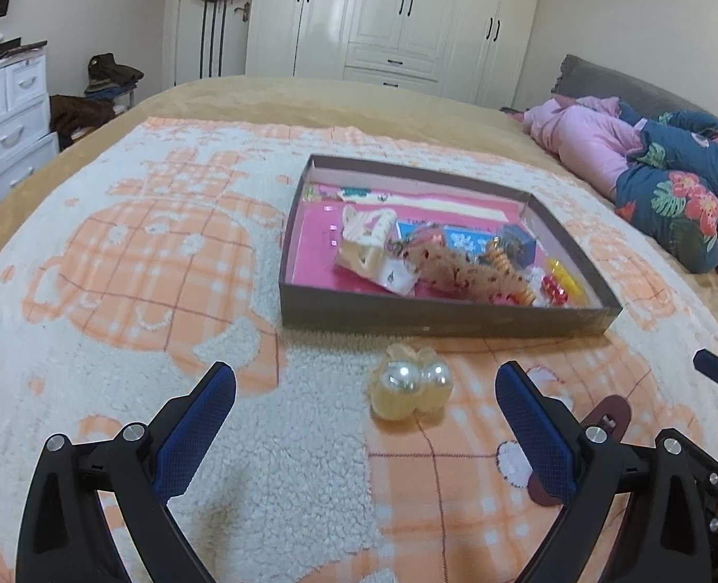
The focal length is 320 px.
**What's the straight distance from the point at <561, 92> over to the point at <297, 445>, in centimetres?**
239.7 cm

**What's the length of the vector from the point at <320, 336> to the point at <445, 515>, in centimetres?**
13.6 cm

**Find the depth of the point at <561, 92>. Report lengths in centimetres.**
152.2 cm

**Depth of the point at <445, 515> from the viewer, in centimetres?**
12.8 cm

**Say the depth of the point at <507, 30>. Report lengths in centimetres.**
186.8 cm

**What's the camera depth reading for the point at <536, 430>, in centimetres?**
7.6 cm

